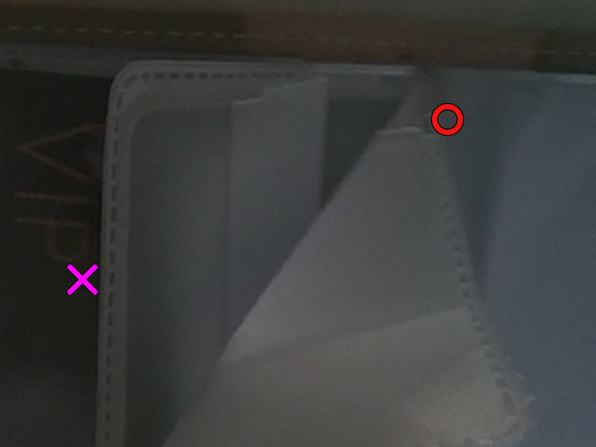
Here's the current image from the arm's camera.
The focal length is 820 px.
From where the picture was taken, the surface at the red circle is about 12.6 cm away.
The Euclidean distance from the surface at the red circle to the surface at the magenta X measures 5.9 cm.
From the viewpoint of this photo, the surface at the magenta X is 11.8 cm away.
